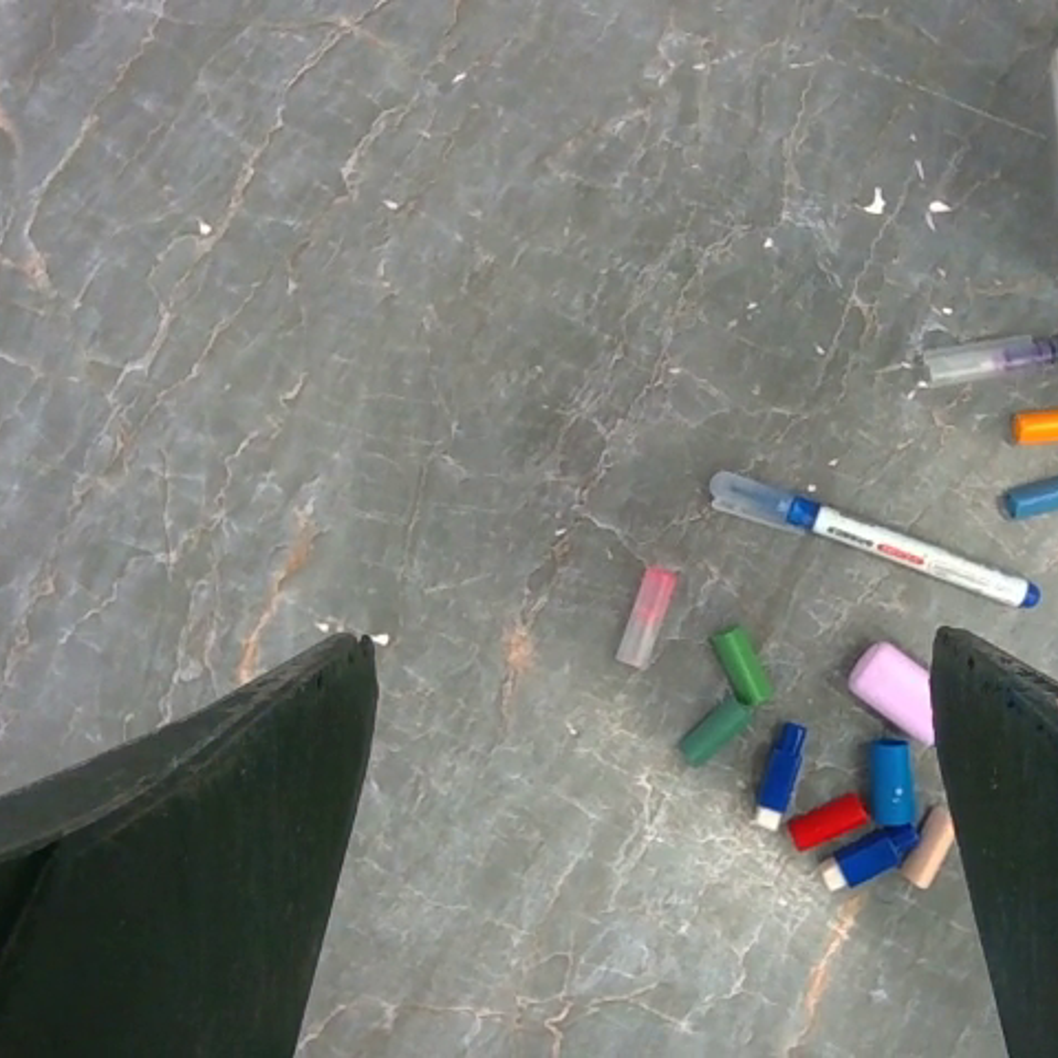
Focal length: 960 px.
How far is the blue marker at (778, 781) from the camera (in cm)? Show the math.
Real span ≈ 4.2 cm
Opposite edges: (765, 826), (797, 723)
Span in the image = √((797 − 765)² + (826 − 723)²) = 108 px
Distance = focal length × real span / span in the image = 960 × 4.2 / 108 = 37.3 cm
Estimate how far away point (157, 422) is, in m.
0.392
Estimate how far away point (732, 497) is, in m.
0.377
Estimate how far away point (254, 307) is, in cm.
39.2
